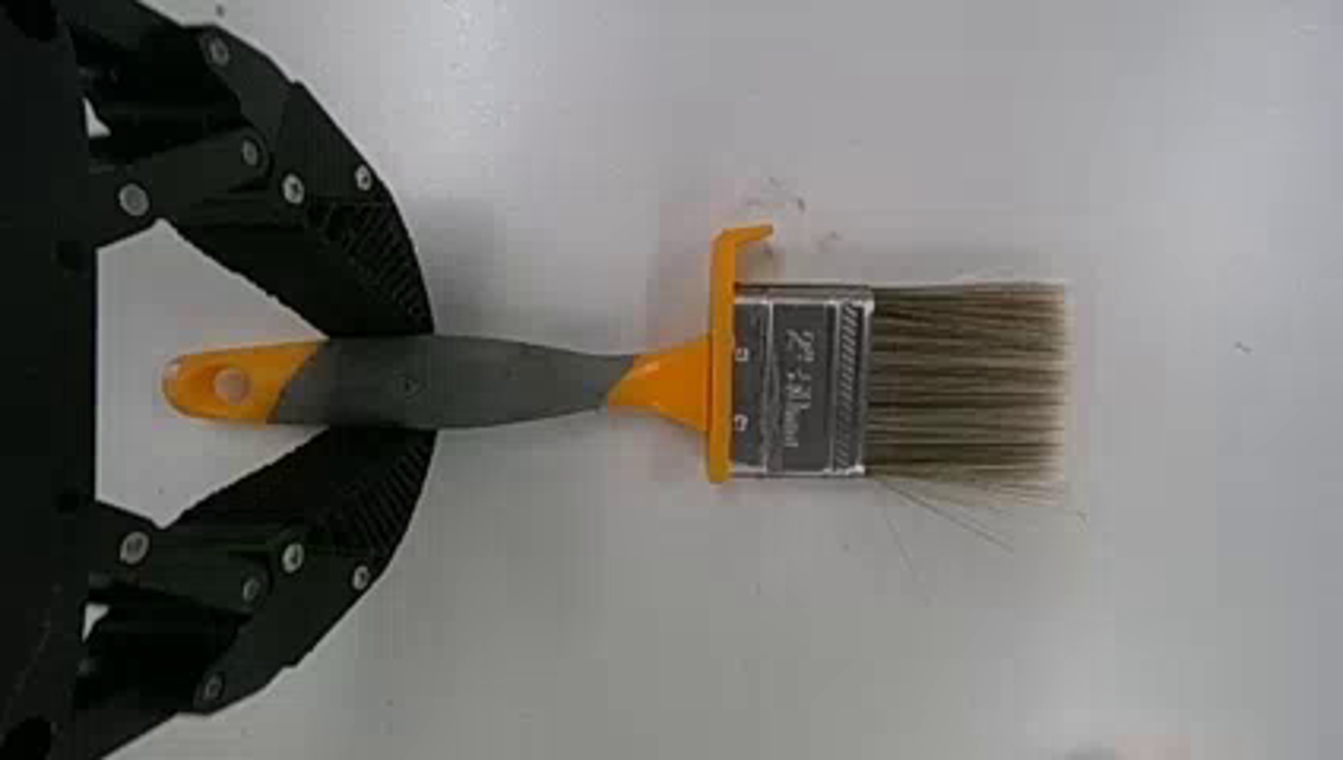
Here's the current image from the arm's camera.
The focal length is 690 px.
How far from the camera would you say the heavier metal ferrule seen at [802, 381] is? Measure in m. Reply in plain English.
From the viewpoint of this photo, the heavier metal ferrule seen at [802, 381] is 0.170 m away.

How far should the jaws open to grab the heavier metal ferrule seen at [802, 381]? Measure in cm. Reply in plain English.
The heavier metal ferrule seen at [802, 381] is roughly 3.2 cm across.

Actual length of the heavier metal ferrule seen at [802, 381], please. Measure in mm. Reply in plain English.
At full length, the heavier metal ferrule seen at [802, 381] measures close to 47 mm.

